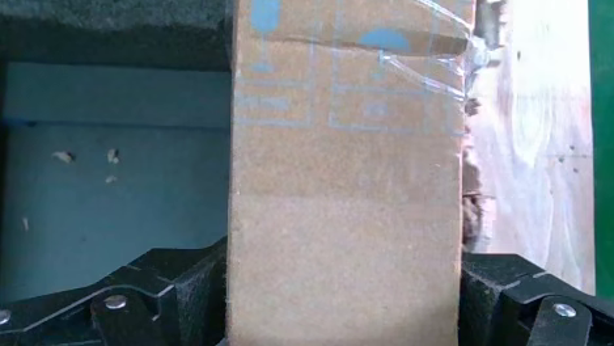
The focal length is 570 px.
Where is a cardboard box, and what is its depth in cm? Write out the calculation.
Pixel: (344, 133)
Edges: (232, 177), (460, 183)
Size in pixels = sqrt((460 - 232)^2 + (183 - 177)^2) = 228 px
Physical size: about 4.8 cm
Depth = focal length * physical size / size in pixels = 570 * 4.8 / 228 = 12.0 cm
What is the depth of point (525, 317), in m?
0.113
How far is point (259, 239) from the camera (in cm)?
11.9
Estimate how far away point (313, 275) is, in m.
0.120
